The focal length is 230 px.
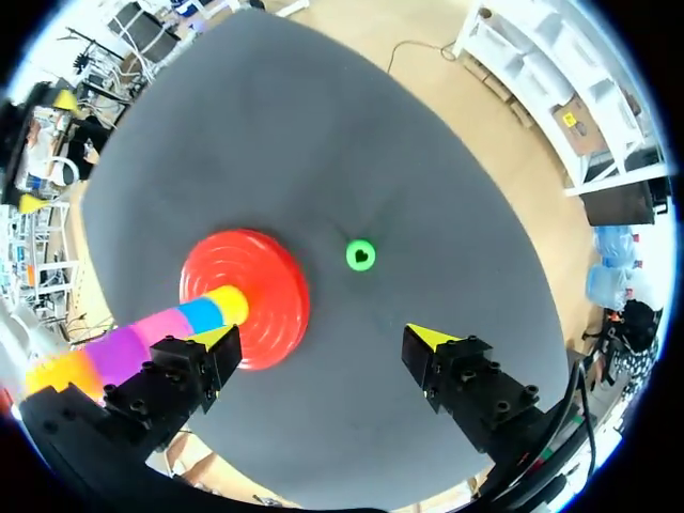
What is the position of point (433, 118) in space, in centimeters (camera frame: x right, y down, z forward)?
(12.5, -15.8, 21.7)

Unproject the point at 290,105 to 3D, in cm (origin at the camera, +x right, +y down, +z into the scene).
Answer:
(-4.9, -18.3, 24.1)

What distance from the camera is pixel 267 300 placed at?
0.228 meters

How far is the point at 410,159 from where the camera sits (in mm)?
224

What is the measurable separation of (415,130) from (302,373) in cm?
32.0

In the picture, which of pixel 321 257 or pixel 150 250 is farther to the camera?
pixel 150 250

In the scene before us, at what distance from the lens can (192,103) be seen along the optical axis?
263mm

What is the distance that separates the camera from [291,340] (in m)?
0.227

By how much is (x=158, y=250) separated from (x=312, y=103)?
306 millimetres

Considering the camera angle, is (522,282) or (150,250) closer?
(522,282)

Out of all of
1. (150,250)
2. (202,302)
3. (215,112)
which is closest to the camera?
(202,302)

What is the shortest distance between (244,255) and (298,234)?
2.52 inches

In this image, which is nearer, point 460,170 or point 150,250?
point 460,170

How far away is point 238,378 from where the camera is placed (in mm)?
262

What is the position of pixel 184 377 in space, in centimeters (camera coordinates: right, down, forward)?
(-4.8, 4.2, 5.5)

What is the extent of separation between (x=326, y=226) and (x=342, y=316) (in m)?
0.100

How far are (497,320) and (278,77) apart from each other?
16.98 inches

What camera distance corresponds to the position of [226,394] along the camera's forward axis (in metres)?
0.267

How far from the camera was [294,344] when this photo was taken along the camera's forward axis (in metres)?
0.233

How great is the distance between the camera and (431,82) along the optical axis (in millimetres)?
844

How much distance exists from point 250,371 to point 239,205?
0.216 m

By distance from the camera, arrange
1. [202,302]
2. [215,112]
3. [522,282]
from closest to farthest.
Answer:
1. [202,302]
2. [522,282]
3. [215,112]

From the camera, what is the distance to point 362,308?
0.778ft
